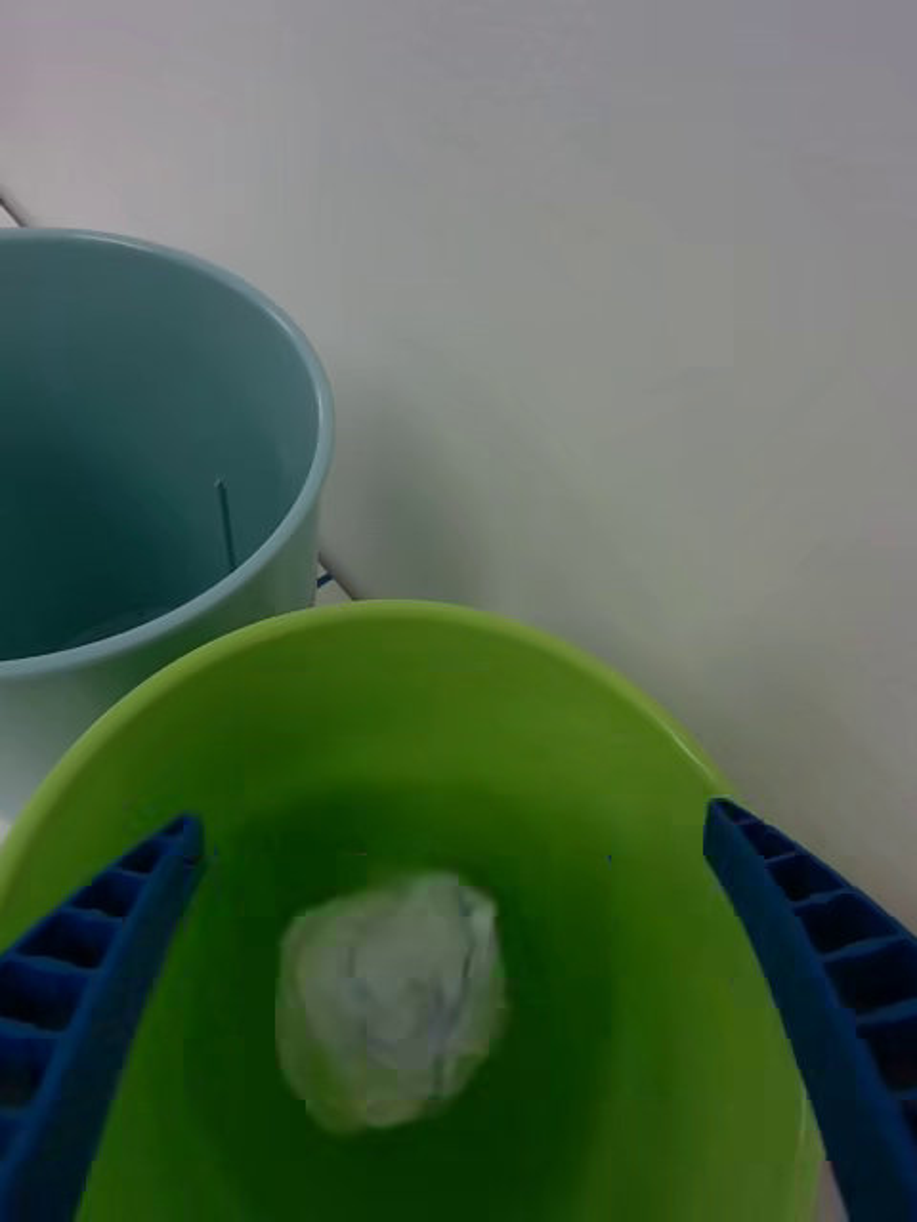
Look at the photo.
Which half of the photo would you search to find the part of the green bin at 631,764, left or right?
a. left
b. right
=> b.
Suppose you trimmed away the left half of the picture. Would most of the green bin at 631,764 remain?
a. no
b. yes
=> b.
